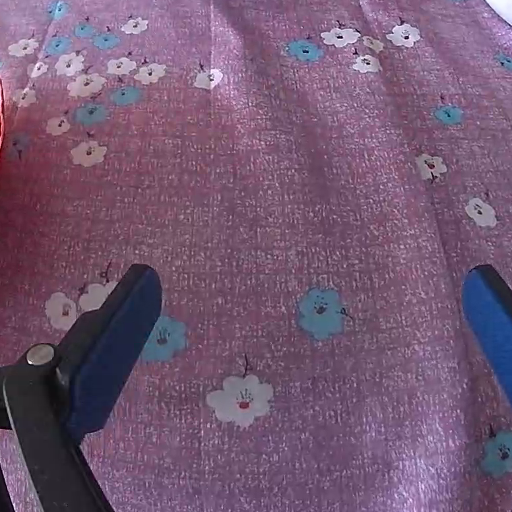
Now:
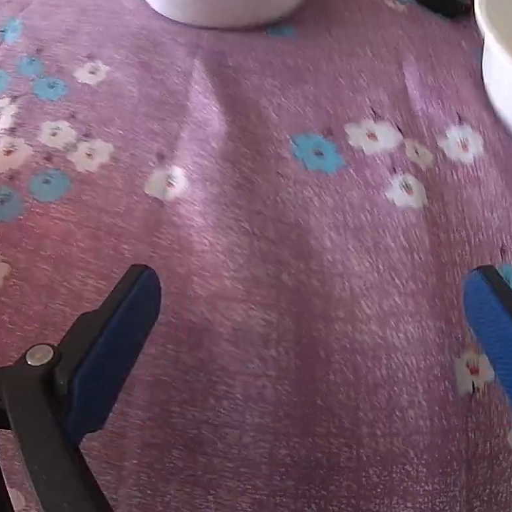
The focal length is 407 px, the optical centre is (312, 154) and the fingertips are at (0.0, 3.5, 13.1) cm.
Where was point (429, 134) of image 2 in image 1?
[379, 31]
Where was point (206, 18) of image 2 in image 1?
out of view
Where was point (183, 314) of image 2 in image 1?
[235, 147]
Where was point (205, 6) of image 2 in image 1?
out of view
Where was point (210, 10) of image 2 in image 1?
out of view
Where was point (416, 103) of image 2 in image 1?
[368, 14]
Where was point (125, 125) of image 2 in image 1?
[171, 52]
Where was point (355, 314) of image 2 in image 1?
[343, 134]
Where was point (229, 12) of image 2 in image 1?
out of view
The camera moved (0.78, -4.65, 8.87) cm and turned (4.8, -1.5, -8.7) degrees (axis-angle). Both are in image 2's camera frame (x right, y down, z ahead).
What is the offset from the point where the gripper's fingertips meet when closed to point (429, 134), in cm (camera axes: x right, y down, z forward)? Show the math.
In image 1: (379, 31)
Lens distortion: too large to triangulate
Depth by eye ≈ 20.2 cm
Right of the camera = (x - centre x) × depth / focal length = (429 - 312) × 20.2 / 407 = 5.8 cm
Down from the camera = (y - centre y) × depth / focal length = (134 - 154) × 20.2 / 407 = -1.0 cm
Offset = (right, down, depth) - fingertips = (5.8, -1.0, 20.2) - (0.0, 3.5, 13.1) = (5.8, -4.5, 7.1) cm
Is that point where the fingertips would close? no
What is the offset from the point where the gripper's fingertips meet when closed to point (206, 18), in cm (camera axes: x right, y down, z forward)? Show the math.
In image 1: out of view, so can't triangulate
Depth by eye ≈ 21.5 cm
Right of the camera ≈ -6.0 cm
Down from the camera ≈ -7.6 cm
Offset = (right, down, depth) - fingertips = (-6.0, -7.6, 21.5) - (0.0, 3.5, 13.1) = (-6.0, -11.1, 8.4) cm
Is that point where the fingertips would close? no
